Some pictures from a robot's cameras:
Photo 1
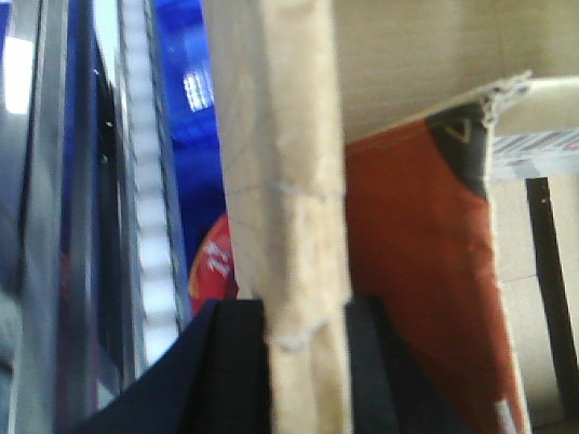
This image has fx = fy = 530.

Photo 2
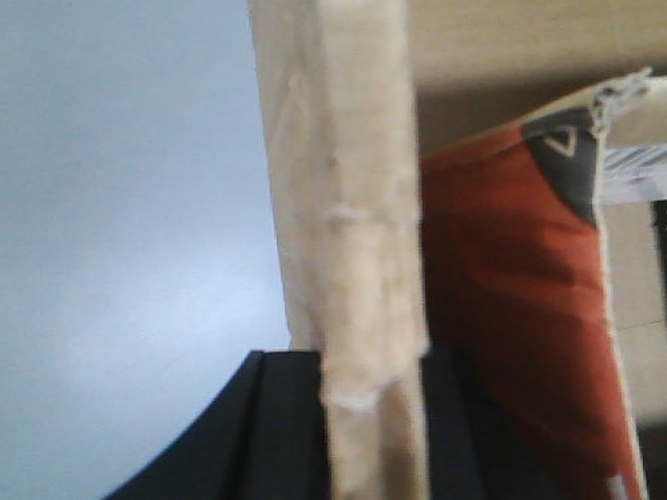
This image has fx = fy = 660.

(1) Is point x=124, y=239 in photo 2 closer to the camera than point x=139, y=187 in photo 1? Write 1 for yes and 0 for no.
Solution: 0
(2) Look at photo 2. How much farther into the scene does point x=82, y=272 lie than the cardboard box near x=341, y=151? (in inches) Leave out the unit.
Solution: 38.0
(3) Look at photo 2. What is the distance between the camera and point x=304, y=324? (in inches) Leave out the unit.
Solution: 5.0
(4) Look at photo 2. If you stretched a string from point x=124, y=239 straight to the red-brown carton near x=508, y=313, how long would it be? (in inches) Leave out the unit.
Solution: 38.6
